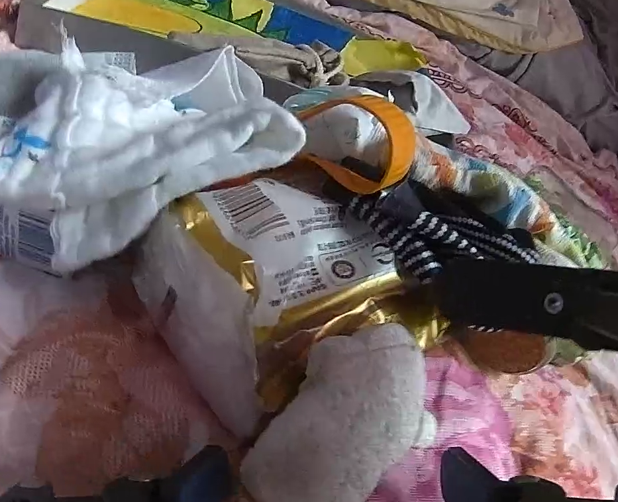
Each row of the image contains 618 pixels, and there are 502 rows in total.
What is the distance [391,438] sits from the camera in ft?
0.62

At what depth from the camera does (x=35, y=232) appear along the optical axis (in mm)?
181

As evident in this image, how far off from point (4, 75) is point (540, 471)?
14.68 inches

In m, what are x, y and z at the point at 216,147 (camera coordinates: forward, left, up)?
(0.176, 0.033, 0.038)

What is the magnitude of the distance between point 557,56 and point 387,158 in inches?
25.70

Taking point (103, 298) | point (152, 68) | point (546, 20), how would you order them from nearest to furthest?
point (103, 298) → point (152, 68) → point (546, 20)

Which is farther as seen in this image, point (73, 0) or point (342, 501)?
point (73, 0)

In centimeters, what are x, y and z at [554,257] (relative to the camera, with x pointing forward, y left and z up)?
(23.4, -12.5, 0.0)

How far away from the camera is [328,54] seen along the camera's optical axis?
0.41 meters

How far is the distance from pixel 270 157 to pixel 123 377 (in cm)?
9.7

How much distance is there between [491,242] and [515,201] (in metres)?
0.04

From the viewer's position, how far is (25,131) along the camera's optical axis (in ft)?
0.59

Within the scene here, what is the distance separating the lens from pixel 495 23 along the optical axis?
0.63m

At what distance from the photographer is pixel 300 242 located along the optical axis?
0.19 meters

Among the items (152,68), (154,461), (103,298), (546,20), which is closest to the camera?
(154,461)

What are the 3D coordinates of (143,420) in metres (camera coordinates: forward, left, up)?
(0.162, 0.060, -0.058)

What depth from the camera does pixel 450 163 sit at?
0.25m

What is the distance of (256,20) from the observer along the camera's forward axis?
51.9cm

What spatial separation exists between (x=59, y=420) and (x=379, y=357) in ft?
0.40

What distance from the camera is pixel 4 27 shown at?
1.036 feet

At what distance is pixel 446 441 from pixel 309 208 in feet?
0.41

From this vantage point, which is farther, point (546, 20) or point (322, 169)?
point (546, 20)

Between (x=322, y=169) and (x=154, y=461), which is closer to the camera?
(x=154, y=461)
